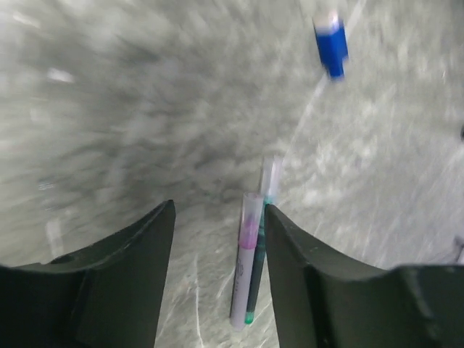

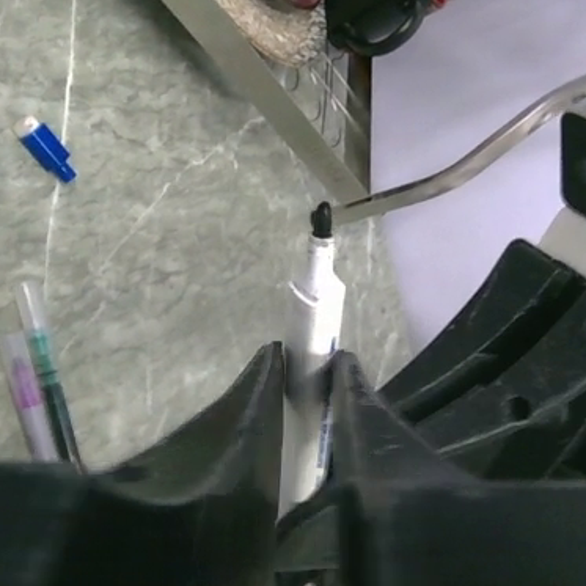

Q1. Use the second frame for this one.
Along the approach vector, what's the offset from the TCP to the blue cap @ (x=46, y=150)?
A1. 0.190 m

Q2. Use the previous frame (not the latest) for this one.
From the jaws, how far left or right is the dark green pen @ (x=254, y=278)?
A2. right 0.024 m

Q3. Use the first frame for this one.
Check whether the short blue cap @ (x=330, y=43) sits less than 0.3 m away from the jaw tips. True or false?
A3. true

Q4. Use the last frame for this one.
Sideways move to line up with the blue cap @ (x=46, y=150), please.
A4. left 0.157 m

